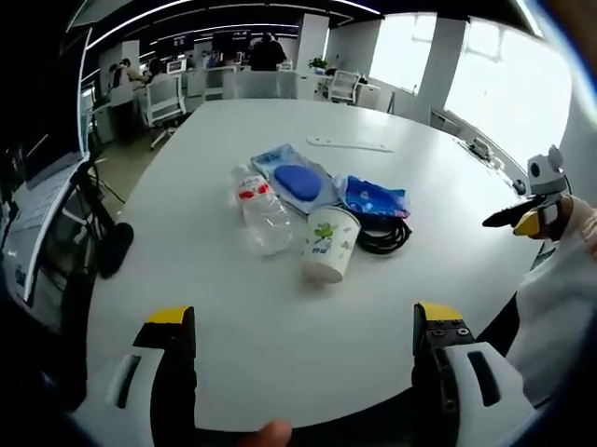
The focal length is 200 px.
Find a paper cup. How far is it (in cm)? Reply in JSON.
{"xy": [328, 244], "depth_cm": 22.1}
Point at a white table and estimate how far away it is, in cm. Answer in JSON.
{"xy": [280, 326], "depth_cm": 20.3}
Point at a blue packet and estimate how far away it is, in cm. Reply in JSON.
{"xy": [373, 197], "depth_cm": 34.1}
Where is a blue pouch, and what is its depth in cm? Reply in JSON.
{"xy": [297, 180], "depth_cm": 37.4}
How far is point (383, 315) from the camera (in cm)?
22.3
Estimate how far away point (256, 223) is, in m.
0.259
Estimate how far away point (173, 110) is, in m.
1.681
